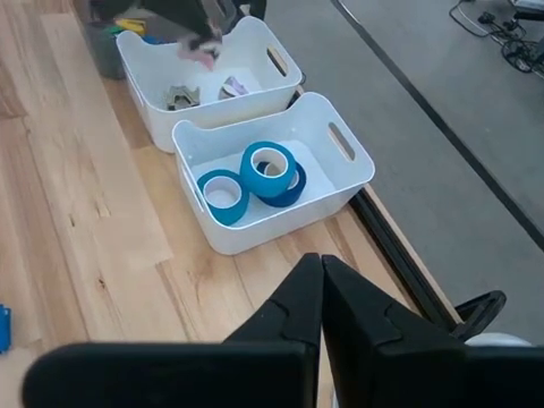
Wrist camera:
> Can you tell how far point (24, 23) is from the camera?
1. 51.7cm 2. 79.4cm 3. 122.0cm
1. 51.7cm
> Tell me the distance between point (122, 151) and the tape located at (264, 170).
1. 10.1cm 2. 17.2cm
2. 17.2cm
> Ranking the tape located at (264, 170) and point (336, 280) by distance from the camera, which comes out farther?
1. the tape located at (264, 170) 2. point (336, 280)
1. the tape located at (264, 170)
